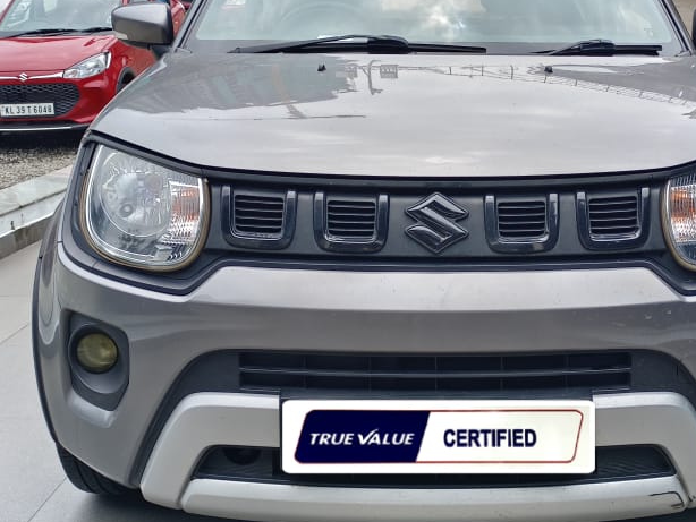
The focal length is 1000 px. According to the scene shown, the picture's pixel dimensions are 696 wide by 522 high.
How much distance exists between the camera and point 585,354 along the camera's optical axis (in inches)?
82.2

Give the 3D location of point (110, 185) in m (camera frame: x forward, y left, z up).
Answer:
(2.34, 0.54, 0.18)

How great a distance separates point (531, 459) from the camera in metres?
2.09

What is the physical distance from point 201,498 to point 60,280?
1.92 feet

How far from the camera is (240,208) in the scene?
217 cm

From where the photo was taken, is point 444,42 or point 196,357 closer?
point 196,357

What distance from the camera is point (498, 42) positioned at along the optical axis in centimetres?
300

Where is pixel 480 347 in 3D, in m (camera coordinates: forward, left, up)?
(2.04, -0.27, -0.17)

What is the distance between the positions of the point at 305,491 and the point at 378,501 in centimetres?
15

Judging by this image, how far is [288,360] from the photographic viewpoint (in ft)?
6.95

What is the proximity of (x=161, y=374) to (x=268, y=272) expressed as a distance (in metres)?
0.31

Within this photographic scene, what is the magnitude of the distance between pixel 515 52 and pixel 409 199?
1.03 m

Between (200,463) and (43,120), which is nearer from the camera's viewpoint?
(200,463)

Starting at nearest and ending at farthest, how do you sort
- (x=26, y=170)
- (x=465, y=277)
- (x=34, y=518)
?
(x=465, y=277) → (x=34, y=518) → (x=26, y=170)

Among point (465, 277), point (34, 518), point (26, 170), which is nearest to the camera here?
point (465, 277)

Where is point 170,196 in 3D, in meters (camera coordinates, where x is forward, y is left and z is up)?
(2.23, 0.39, 0.14)

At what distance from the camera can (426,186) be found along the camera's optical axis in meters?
2.11

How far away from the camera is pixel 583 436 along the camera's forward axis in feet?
6.76

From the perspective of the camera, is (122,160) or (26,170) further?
(26,170)

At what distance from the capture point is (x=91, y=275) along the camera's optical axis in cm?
225

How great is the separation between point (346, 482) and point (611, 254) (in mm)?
742

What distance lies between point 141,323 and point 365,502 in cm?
60

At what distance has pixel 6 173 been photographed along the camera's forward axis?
343 inches
